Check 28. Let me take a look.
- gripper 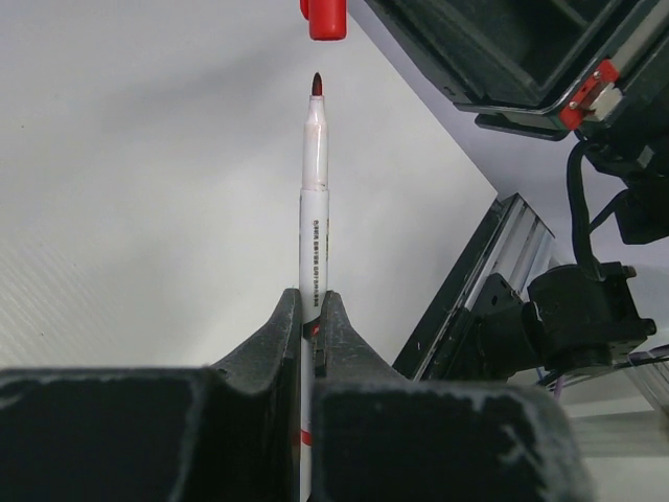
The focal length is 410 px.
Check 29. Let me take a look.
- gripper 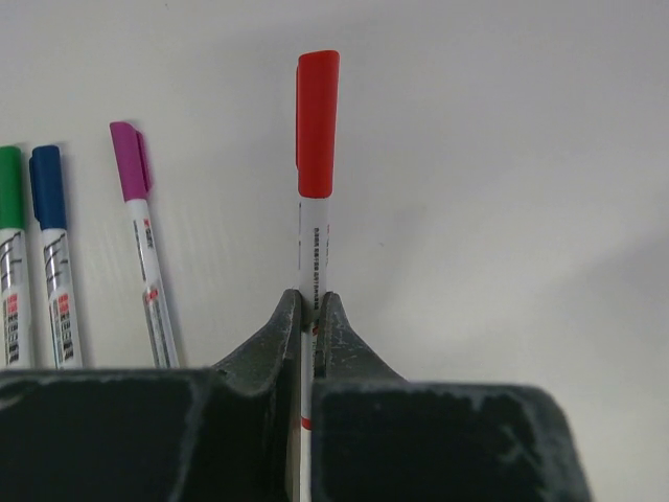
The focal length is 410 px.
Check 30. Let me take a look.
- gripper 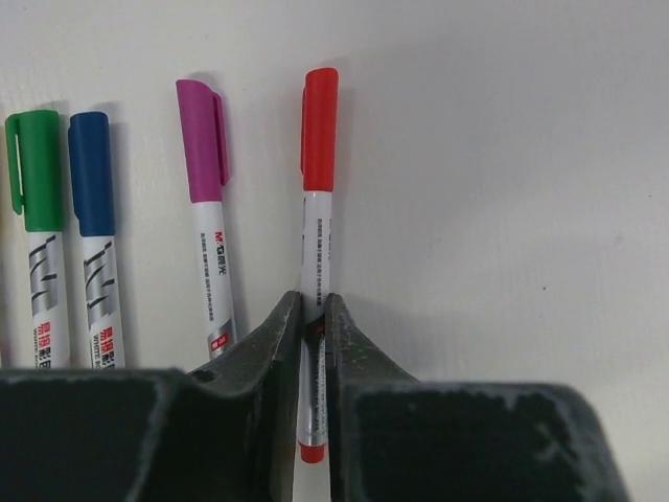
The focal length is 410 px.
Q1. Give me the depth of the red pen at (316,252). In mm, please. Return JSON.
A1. {"value_mm": 142}

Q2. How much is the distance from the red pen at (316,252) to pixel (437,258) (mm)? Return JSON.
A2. {"value_mm": 49}

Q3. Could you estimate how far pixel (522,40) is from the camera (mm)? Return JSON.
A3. {"value_mm": 157}

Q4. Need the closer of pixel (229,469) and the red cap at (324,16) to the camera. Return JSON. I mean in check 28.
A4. {"value": "pixel (229,469)"}

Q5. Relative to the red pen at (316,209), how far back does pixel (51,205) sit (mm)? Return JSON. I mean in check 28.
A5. {"value_mm": 128}

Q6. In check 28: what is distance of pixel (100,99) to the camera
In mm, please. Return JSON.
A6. {"value_mm": 311}

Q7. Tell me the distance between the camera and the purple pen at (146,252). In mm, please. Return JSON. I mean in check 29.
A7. {"value_mm": 205}

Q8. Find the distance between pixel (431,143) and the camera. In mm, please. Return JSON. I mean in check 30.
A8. {"value_mm": 156}

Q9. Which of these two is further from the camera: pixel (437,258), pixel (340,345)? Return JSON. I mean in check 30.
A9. {"value": "pixel (437,258)"}

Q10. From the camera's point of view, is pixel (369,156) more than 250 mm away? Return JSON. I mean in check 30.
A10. {"value": false}

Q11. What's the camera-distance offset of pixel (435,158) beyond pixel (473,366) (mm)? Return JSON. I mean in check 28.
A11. {"value_mm": 141}

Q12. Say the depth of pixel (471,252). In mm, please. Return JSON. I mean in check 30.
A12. {"value_mm": 159}

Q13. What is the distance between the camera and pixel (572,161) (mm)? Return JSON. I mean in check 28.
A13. {"value_mm": 169}

